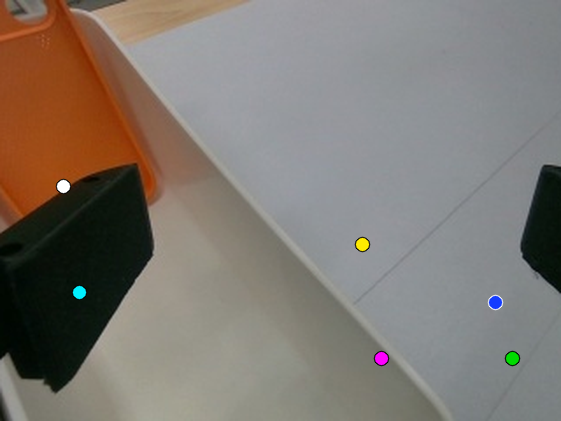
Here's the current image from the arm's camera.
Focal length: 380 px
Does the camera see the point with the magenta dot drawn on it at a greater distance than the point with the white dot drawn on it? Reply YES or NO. NO.
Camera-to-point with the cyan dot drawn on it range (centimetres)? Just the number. 7
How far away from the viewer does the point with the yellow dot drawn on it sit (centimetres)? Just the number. 25
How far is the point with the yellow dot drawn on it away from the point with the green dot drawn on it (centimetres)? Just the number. 11
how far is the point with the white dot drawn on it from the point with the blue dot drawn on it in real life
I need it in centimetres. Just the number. 27
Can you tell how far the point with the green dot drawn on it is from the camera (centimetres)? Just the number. 21
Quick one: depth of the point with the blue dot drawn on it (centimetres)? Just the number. 23
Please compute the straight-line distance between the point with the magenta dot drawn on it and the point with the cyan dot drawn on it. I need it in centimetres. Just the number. 10
